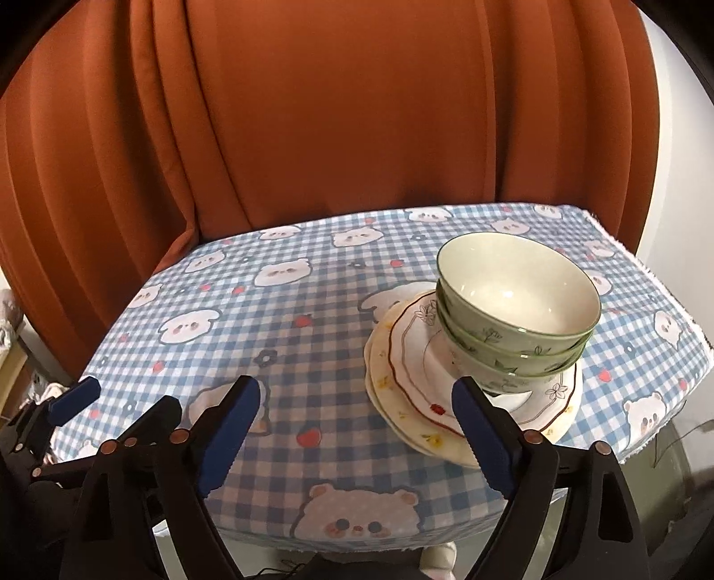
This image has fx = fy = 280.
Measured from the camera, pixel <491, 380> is 6.2 inches away.
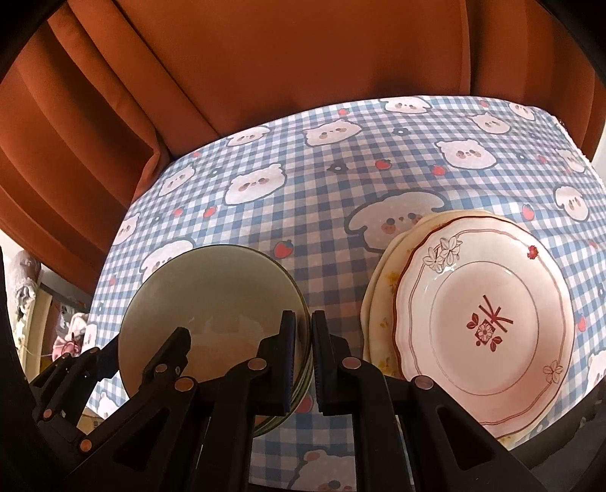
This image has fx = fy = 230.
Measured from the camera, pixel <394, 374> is 5.1 inches away.
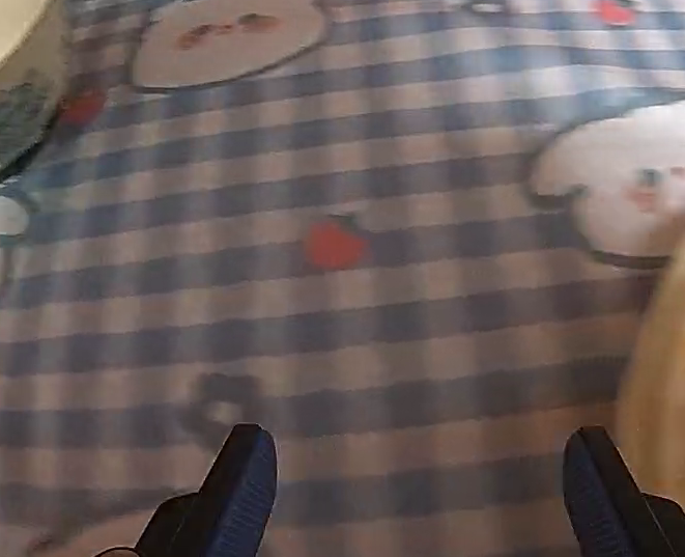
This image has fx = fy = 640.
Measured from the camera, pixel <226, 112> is 10.6 inches away.
